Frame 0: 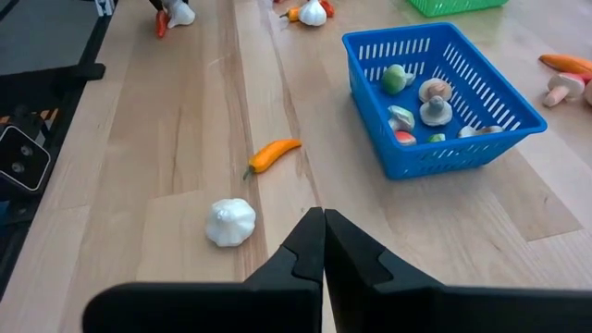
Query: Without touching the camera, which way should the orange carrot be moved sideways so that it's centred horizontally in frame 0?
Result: left
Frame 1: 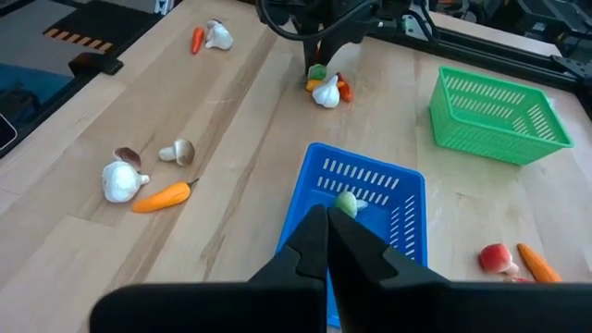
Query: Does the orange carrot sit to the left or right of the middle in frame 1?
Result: left
